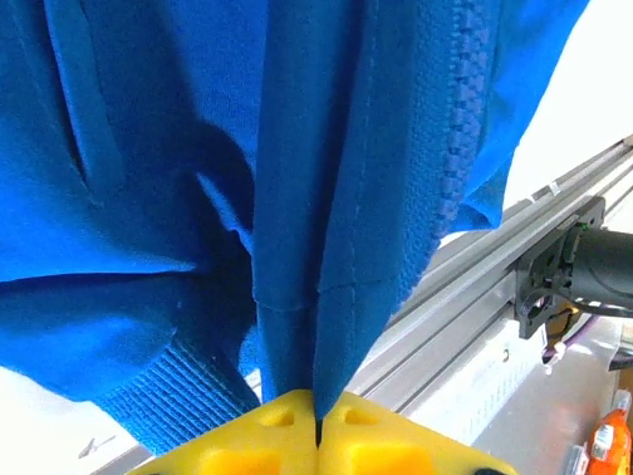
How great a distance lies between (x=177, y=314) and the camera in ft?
0.361

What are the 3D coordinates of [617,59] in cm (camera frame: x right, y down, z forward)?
(29.1, -17.2, 47.5)

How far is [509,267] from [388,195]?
0.304 m

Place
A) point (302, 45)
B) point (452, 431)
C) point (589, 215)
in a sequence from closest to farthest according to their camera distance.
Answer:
1. point (302, 45)
2. point (452, 431)
3. point (589, 215)

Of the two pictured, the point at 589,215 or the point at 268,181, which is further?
the point at 589,215

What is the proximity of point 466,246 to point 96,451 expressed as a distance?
0.236m

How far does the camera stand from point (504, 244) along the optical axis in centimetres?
35.0

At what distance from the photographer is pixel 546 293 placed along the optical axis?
0.405 m

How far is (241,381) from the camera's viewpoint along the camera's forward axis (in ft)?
0.388

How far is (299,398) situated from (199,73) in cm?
7.5

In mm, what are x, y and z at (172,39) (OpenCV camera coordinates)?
(-31, -43, 106)

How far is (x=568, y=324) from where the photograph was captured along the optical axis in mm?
479

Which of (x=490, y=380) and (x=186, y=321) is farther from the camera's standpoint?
(x=490, y=380)

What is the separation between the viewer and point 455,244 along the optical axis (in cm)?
29.6

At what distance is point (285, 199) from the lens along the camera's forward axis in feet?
0.295

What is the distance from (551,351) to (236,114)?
17.50 inches

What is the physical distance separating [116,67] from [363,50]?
50mm

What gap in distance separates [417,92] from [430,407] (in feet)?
0.817

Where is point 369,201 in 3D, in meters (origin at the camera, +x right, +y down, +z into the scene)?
(0.009, -0.006, 0.087)

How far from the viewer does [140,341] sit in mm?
106

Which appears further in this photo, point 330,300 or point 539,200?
point 539,200

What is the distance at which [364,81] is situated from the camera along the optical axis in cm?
8.6

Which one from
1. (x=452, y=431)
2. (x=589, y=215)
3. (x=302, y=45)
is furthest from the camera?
(x=589, y=215)
